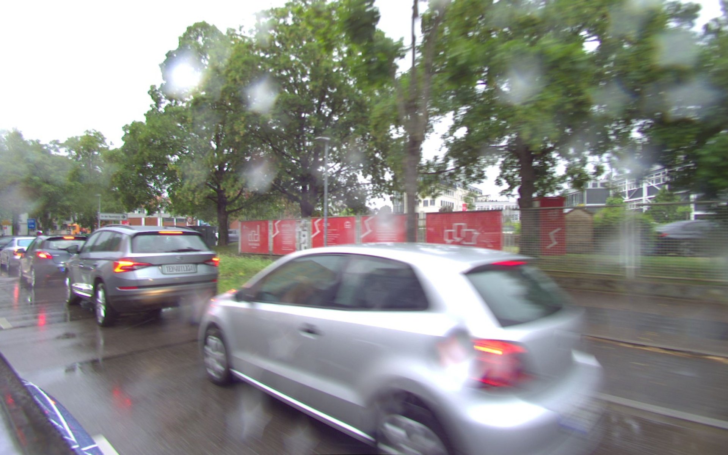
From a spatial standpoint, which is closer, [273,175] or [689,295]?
[689,295]

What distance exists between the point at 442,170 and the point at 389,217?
2.70 metres

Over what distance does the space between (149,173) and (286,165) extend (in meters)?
8.59

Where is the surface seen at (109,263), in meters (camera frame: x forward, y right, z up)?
(5.92, -3.90, -0.57)

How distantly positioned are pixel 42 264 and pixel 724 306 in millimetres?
15776

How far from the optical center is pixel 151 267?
5.93 m

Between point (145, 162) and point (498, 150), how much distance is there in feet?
53.7

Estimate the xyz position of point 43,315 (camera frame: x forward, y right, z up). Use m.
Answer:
(10.44, -8.69, -2.40)

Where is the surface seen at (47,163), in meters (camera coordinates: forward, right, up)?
(32.39, -26.58, 5.25)

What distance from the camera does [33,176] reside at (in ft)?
107

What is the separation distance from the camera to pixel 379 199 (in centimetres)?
2192

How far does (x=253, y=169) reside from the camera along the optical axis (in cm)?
1591

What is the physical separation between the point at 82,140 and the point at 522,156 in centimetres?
4951

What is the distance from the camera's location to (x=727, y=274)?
8.44m

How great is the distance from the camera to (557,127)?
736 centimetres

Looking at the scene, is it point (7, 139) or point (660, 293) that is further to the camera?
point (7, 139)

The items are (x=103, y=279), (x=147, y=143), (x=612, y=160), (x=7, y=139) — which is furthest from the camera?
(x=7, y=139)

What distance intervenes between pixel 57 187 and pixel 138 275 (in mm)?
33045

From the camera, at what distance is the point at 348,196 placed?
74.7ft

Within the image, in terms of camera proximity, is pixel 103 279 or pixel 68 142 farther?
pixel 68 142

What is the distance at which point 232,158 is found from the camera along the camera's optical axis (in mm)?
16781

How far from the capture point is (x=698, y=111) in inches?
367

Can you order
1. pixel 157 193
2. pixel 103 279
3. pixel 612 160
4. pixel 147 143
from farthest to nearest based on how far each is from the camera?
pixel 157 193 > pixel 147 143 > pixel 612 160 > pixel 103 279
